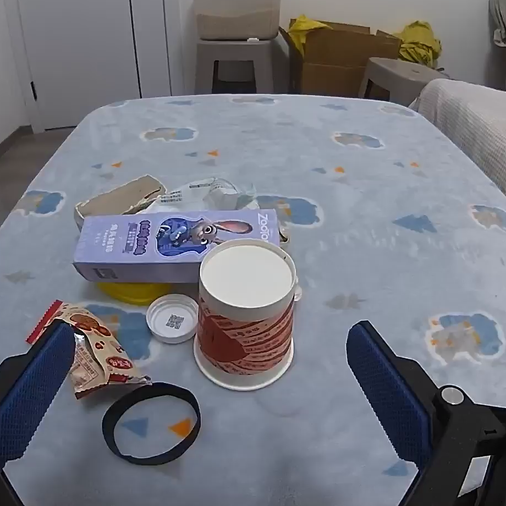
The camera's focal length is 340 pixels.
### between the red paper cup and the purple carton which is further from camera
The purple carton is deeper.

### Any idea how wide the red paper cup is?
Probably around 2.0 in.

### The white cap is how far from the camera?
Close to 9.9 in.

